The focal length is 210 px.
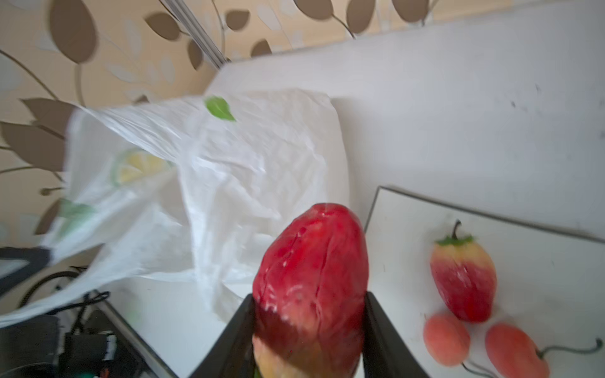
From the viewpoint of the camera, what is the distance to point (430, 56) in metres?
0.426

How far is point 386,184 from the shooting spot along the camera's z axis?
0.330 meters

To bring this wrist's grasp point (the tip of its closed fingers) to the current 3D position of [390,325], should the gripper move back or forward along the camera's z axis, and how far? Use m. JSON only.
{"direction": "back", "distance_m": 0.021}

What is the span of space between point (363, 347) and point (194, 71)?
876 mm

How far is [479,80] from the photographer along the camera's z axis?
1.177ft

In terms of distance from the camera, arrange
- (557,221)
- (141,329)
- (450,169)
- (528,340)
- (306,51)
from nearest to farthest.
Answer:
(528,340)
(557,221)
(450,169)
(141,329)
(306,51)

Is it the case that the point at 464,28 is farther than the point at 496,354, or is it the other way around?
the point at 464,28

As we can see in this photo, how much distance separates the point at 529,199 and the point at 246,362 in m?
0.342

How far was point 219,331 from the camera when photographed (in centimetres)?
32.0

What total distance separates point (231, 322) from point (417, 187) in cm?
30.4

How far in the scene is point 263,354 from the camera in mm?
81

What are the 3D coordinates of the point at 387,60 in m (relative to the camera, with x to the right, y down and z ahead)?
(0.175, -0.257, 0.468)

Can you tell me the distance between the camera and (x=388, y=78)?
43.9 centimetres

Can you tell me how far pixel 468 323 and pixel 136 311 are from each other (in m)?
0.525

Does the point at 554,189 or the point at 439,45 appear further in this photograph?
the point at 439,45

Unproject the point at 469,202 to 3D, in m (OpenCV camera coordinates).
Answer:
(0.211, 0.023, 0.276)

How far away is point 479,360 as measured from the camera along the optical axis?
20.5 cm

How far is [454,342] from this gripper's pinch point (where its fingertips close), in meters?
0.187

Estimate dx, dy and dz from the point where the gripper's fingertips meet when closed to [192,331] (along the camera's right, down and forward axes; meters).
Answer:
(-0.182, 0.169, 0.242)

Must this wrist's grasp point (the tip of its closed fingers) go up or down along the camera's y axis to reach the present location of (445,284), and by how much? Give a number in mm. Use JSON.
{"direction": "down", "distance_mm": 45}

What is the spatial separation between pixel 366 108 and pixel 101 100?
670 mm

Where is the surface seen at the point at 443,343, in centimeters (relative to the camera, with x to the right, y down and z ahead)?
(12.5, 13.9, 19.6)

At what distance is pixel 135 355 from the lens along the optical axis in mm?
351

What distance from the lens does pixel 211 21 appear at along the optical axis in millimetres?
651

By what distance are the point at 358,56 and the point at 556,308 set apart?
52.0 centimetres

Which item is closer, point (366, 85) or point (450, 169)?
point (450, 169)

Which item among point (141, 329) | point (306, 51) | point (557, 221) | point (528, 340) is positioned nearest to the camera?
point (528, 340)
